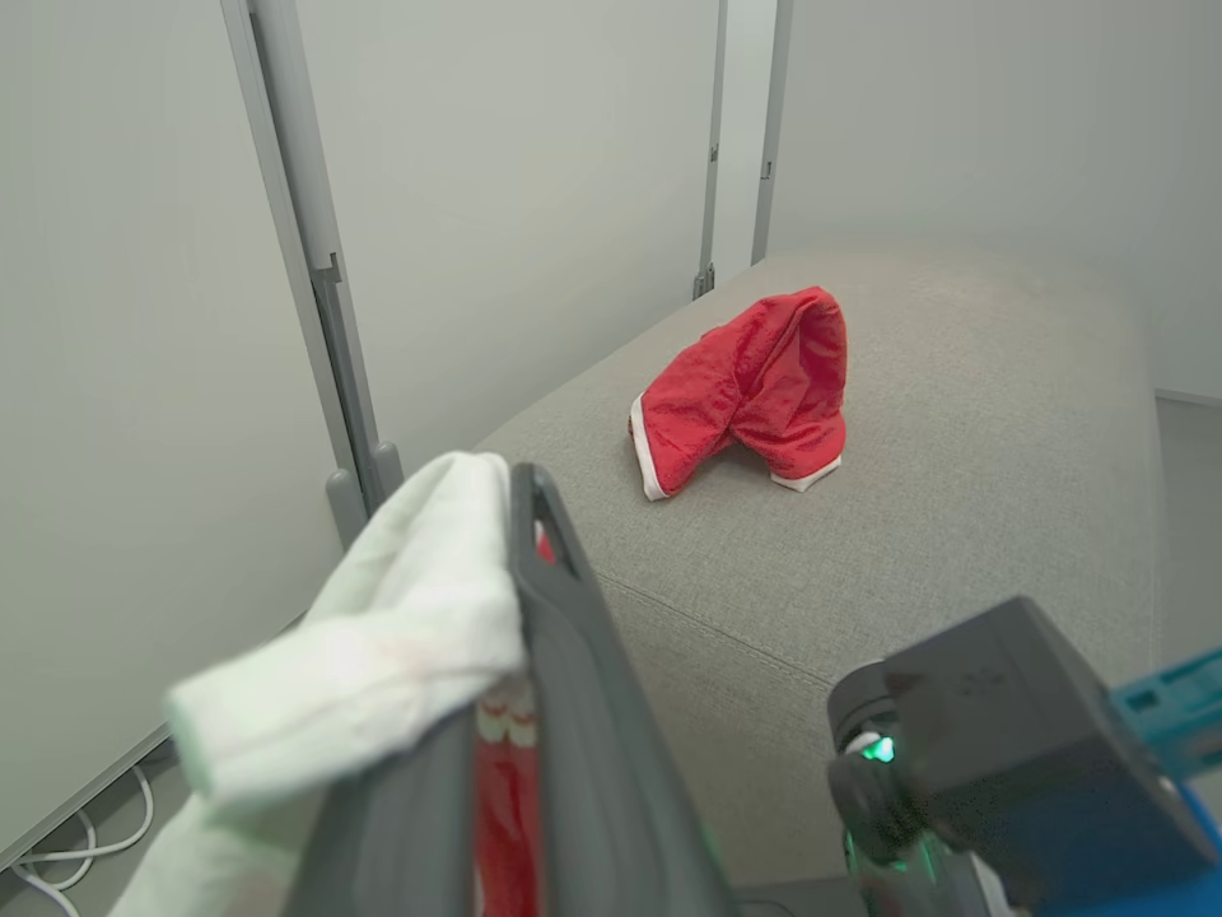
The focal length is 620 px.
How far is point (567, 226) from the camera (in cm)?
105.3
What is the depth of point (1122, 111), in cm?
97.8
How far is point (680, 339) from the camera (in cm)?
77.6
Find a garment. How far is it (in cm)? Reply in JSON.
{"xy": [750, 386], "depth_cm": 47.9}
